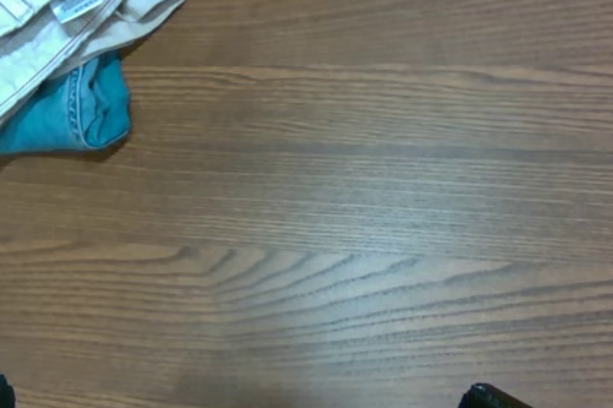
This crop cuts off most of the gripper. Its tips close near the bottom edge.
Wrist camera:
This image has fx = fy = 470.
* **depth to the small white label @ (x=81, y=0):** 35 cm
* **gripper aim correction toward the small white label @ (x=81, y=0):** left 12 cm, up 8 cm
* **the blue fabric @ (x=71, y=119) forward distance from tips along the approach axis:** 30 cm
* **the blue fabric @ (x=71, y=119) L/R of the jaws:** left
